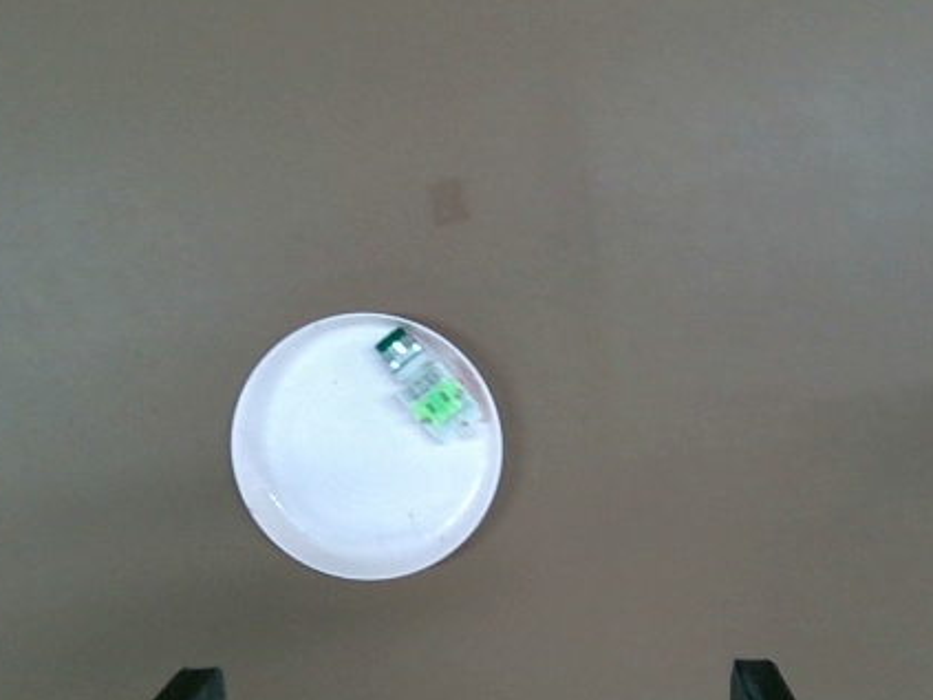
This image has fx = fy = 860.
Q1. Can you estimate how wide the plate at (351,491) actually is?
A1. about 18.5 cm

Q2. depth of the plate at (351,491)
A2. about 60.1 cm

